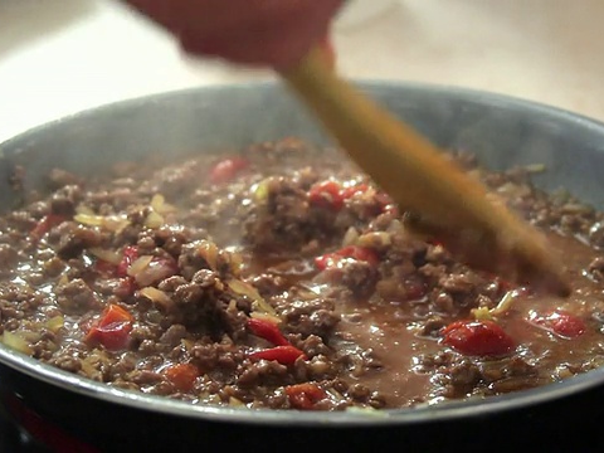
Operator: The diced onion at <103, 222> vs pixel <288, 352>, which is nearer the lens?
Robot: pixel <288, 352>
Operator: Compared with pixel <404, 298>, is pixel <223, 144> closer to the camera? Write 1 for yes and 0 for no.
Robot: 0
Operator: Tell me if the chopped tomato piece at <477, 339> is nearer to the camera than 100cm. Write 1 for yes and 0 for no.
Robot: 1
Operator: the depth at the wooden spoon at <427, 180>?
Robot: The depth is 49.9cm.
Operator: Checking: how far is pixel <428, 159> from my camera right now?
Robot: It's roughly 49.7cm from the lens.
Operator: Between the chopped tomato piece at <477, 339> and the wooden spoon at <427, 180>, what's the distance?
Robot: Roughly 7.3cm.
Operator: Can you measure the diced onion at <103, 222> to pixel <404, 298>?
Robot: Just about 13.2cm.
